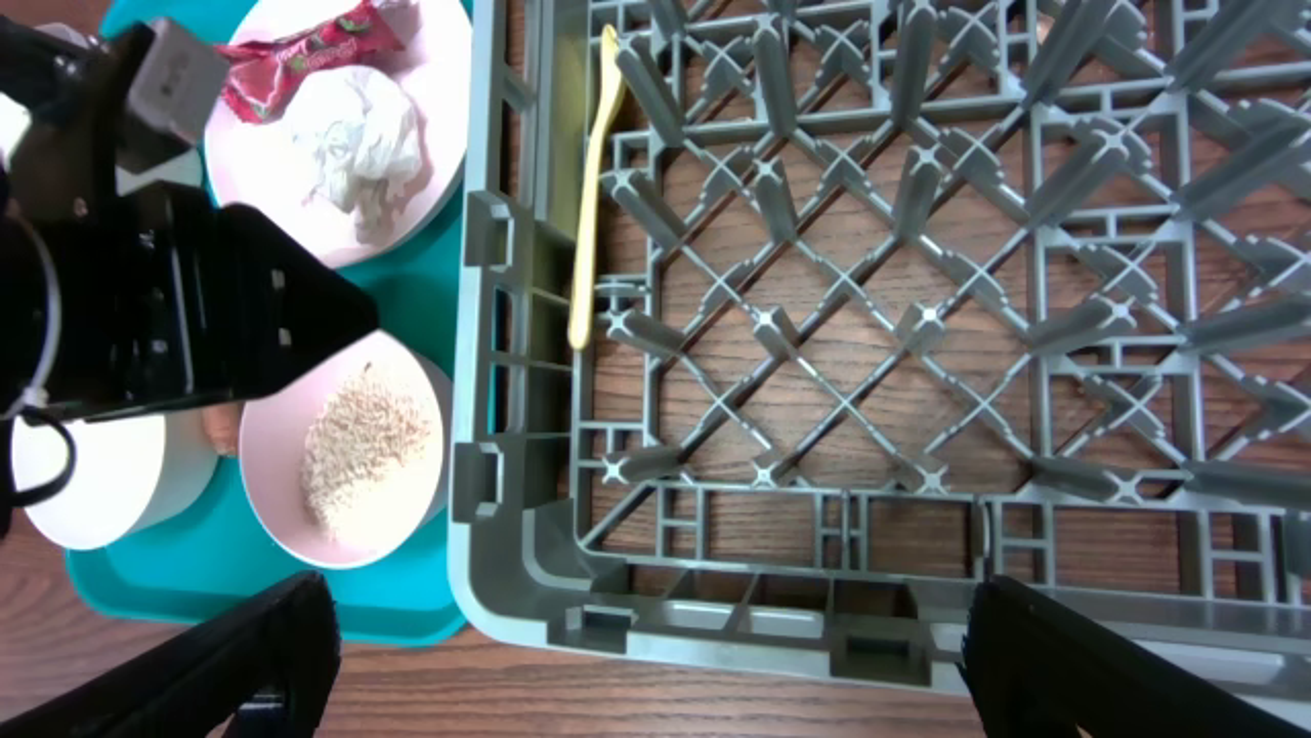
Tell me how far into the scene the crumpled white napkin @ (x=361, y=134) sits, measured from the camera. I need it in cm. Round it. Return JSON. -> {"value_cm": 35}
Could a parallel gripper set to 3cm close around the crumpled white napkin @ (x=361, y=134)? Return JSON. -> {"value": false}
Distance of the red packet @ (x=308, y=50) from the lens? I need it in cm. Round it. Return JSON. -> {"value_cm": 35}
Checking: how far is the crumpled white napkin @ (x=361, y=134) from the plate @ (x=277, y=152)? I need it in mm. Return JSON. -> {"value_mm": 82}
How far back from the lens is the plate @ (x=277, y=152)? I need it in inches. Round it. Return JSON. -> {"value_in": 15}
